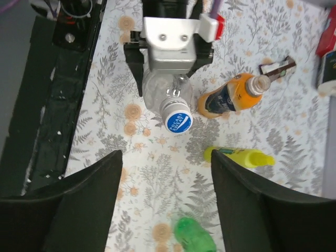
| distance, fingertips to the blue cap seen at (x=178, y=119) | 65mm |
